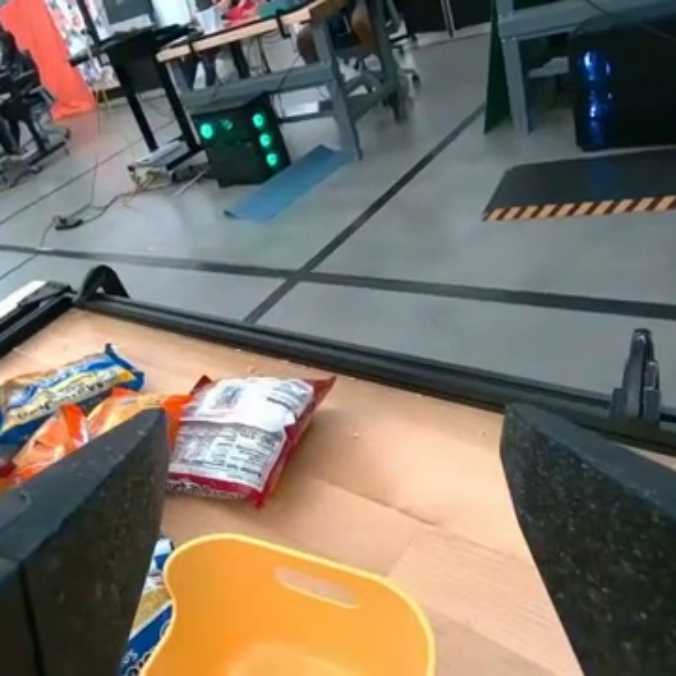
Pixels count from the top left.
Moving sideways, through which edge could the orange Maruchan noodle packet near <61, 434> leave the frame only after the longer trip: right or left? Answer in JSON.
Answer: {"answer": "right"}
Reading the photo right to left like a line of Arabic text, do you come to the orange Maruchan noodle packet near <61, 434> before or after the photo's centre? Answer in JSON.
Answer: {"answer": "after"}
